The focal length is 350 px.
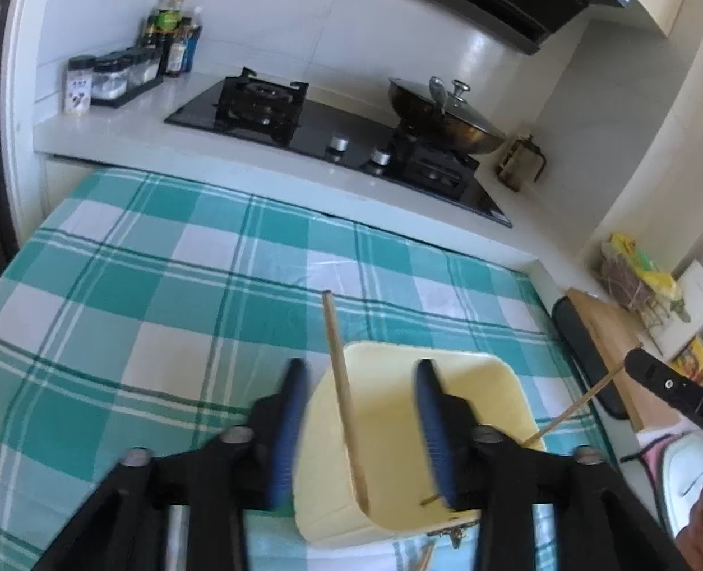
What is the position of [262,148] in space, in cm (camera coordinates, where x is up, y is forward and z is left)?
(23.3, 54.6, 15.2)

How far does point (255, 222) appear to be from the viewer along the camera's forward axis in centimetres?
47.9

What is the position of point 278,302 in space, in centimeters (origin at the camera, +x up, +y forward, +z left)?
(-1.9, 39.4, 8.4)

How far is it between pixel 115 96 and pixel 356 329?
632 millimetres

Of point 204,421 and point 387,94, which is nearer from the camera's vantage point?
point 204,421

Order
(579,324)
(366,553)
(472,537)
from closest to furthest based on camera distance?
(366,553) → (472,537) → (579,324)

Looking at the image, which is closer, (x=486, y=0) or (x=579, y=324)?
(x=579, y=324)

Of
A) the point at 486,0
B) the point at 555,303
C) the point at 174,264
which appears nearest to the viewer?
the point at 174,264

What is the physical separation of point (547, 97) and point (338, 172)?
35.80 inches

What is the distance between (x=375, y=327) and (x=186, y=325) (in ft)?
0.726

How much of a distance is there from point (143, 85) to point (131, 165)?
30.9 centimetres

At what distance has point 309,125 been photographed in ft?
2.319

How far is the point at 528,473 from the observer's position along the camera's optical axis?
62 mm

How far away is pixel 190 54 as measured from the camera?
2.412 feet

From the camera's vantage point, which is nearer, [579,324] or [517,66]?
[579,324]

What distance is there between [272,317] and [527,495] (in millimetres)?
341

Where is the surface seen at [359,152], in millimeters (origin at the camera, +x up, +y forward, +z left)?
(272, 671, -16)

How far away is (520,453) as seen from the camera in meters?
0.070

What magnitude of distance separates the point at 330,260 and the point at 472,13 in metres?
0.821

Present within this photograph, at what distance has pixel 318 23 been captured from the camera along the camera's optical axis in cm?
77.1

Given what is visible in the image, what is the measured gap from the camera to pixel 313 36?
0.797 m

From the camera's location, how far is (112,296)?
30.4cm

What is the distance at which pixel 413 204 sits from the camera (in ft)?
1.946
